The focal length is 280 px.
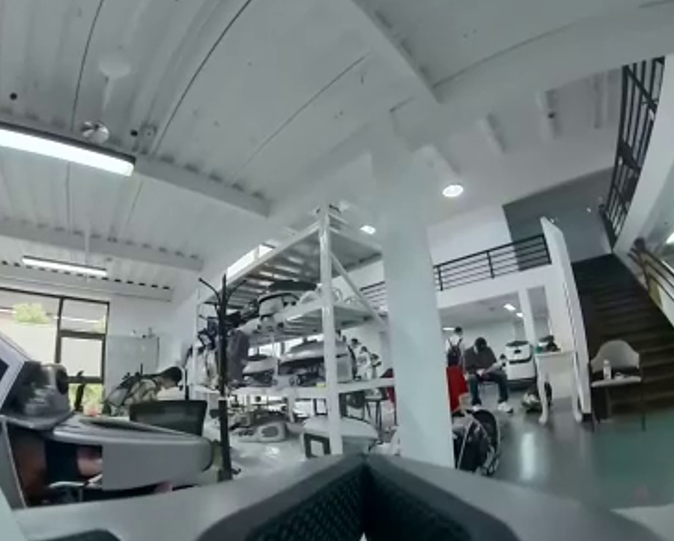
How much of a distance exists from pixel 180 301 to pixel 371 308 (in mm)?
4459

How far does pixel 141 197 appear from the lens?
8.112 feet

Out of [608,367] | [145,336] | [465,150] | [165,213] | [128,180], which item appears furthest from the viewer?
[465,150]

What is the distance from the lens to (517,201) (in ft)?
19.821

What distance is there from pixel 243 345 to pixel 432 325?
1041 millimetres

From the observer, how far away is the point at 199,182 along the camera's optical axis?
2294 mm

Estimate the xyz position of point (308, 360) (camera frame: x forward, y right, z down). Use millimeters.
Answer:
(1469, -163, 485)

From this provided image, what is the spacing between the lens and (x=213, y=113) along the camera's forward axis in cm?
176.8

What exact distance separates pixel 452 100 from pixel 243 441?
2.535 metres

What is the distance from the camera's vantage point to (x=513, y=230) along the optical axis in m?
5.946

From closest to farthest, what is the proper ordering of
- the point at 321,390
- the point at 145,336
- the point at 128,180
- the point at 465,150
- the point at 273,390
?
1. the point at 321,390
2. the point at 273,390
3. the point at 128,180
4. the point at 145,336
5. the point at 465,150

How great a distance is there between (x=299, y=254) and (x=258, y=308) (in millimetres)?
440

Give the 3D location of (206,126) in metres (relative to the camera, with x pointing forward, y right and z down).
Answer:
(1.863, -0.933, -1.032)

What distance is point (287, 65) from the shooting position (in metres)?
1.499

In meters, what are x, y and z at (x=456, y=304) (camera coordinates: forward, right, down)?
(6.301, 2.871, 0.783)

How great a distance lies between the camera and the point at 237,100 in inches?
66.94

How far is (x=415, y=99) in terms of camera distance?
1.719m

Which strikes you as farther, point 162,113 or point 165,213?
point 165,213

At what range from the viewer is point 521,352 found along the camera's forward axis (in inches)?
173.66

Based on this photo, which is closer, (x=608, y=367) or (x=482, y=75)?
(x=482, y=75)

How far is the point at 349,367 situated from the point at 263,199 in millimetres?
1892

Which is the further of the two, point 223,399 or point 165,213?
point 165,213

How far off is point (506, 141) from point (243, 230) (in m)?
5.921
